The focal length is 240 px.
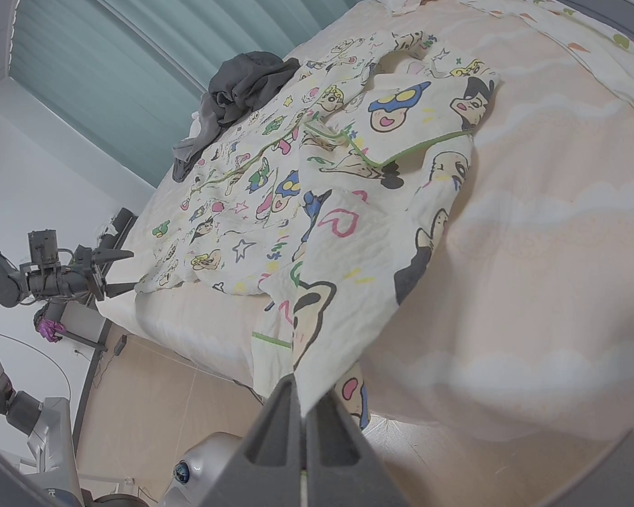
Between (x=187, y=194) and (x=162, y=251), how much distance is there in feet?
0.549

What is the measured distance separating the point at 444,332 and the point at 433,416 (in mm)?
47

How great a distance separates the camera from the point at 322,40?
67.7cm

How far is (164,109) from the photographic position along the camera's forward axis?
5.213ft

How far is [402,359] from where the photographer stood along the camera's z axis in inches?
4.02

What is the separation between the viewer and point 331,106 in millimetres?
259

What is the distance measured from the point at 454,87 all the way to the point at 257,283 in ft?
0.705

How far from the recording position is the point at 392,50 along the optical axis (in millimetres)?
225

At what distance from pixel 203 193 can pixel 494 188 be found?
422mm

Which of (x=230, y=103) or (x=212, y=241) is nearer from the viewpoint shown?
(x=212, y=241)

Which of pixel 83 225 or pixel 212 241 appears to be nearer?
pixel 212 241

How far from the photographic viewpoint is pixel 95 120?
5.203ft

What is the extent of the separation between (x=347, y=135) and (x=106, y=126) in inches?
113.69

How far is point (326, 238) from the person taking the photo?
0.329ft

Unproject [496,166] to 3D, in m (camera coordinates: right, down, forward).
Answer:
(0.104, -0.049, 0.113)

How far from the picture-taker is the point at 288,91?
15.62 inches

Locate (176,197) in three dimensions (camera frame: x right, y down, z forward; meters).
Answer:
(-0.435, -0.176, 0.647)

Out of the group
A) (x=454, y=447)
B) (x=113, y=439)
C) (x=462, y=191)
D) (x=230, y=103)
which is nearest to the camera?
(x=462, y=191)

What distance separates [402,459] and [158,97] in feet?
8.295

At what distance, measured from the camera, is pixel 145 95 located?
57.16 inches

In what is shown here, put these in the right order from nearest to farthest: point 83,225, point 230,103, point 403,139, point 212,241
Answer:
point 403,139, point 212,241, point 230,103, point 83,225

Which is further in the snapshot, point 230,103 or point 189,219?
point 230,103

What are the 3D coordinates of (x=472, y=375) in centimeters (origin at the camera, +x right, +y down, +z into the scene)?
(6.6, 5.1, 8.4)
